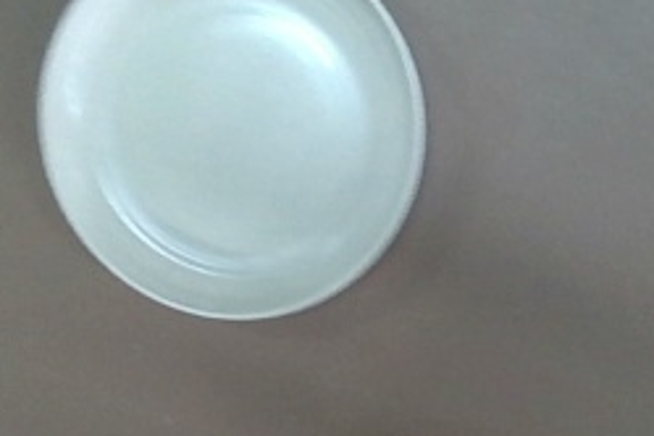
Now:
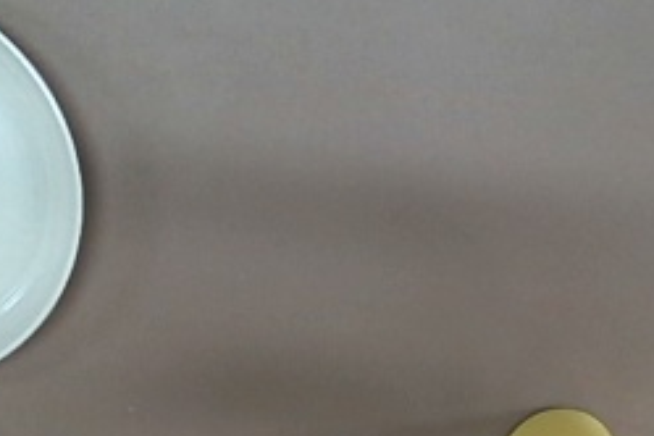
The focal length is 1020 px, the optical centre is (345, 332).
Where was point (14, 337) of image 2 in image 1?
[297, 298]
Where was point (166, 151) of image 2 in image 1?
[492, 175]
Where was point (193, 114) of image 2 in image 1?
[529, 150]
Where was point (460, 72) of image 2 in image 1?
out of view
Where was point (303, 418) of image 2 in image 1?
out of view
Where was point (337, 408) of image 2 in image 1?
out of view
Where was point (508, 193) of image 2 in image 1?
out of view
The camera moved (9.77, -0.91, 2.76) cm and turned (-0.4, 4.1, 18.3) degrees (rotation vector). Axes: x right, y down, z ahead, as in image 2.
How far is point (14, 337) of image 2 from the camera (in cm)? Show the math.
In image 1: (297, 298)
Lens distortion: small
Without the rotation = (297, 298) rotated by (0.4, -4.1, -18.3) degrees = (215, 319)
Parallax in x = 215 − 14 = 201 px
Pixels from centre = 215 − 345 = -130 px
Depth = (focal length × move right − pixels from centre × move ahead) ÷ parallax = (1020 × 9.77 − (-130) × 2.76) ÷ 201 = (9965.4 − (-358.8)) ÷ 201 = 10324.2 ÷ 201 = 51.4 cm
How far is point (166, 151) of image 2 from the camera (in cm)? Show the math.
In image 1: (492, 175)
Lens distortion: small
Without the rotation = (492, 175) rotated by (0.4, -4.1, -18.3) degrees = (362, 142)
Parallax in x = 362 − 166 = 196 px
Pixels from centre = 362 − 345 = 17 px
Depth = (focal length × move right − pixels from centre × move ahead) ÷ parallax = (1020 × 9.77 − 17 × 2.76) ÷ 196 = (9965.4 − 46.92) ÷ 196 = 9918.48 ÷ 196 = 50.6 cm
